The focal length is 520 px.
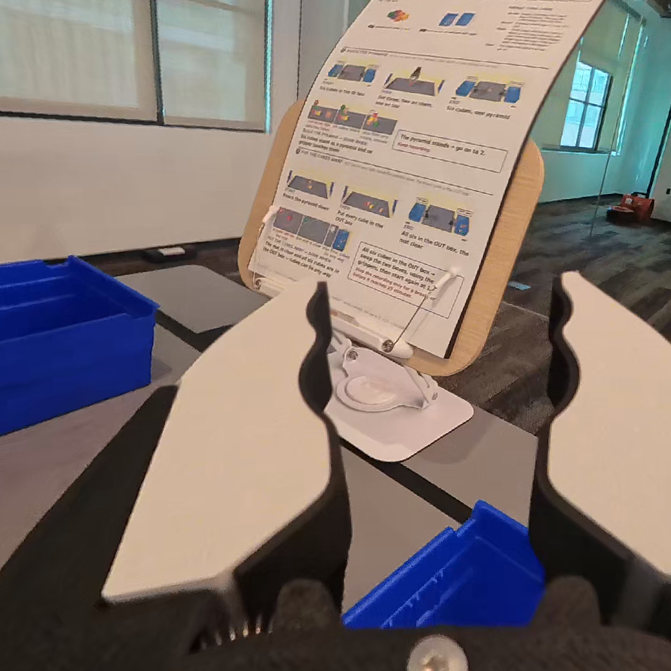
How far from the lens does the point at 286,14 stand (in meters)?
3.411

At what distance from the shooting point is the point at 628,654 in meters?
0.048

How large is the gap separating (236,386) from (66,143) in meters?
3.284

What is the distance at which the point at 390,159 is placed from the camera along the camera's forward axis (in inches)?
20.29

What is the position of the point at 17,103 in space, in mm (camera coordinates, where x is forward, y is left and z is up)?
(2807, 1447, 1125)

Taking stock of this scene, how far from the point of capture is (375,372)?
2.333 ft

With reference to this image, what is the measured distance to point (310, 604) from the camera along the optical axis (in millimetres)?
63

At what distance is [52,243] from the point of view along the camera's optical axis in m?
3.078

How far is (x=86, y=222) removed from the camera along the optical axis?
10.337ft

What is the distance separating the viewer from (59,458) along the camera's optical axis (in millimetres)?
555

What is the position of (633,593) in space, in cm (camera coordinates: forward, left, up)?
(5.9, -3.7, -3.2)

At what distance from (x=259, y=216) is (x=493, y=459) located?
15.23 inches

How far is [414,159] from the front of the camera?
1.627ft

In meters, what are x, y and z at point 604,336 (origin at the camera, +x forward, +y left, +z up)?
(0.094, -0.054, 0.000)
